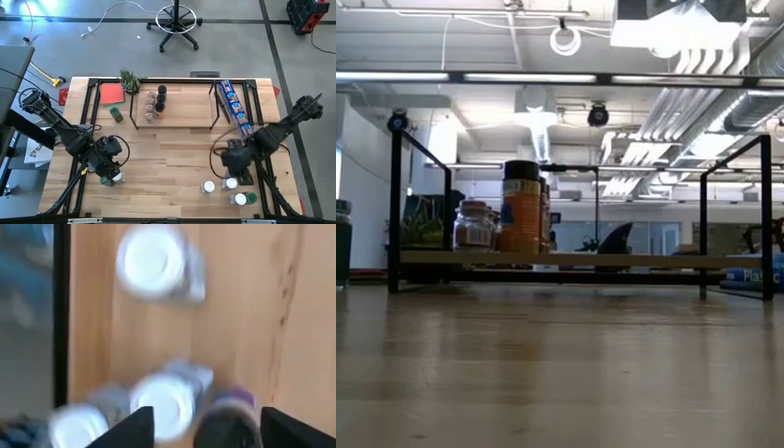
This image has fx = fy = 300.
What's the forward offset of the black lid seen at <226, 442> from the fingertips along the tool axis? (in inches) No need to be exact.
=> To be level with the black lid seen at <226, 442>, the gripper must still advance 3 inches.
Which way in the onboard image, up or down, gets the tool pointing at the black lid seen at <226, 442>?
=> To point right at the black lid seen at <226, 442>, the image-frame shift for the gripper is down.
Would you say the black lid seen at <226, 442> is left or right of the gripper?
=> With respect to the fingers, the black lid seen at <226, 442> is located on the right.
